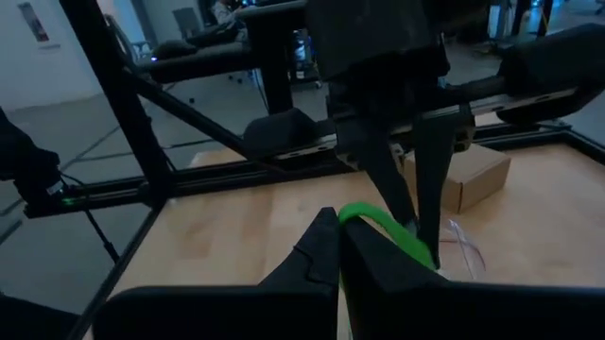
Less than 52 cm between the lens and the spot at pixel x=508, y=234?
Yes
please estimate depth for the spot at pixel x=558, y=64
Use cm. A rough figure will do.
Approximately 13 cm
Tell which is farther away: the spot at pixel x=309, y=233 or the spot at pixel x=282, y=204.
The spot at pixel x=282, y=204
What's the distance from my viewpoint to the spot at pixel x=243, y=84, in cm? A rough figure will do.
Approximately 406 cm
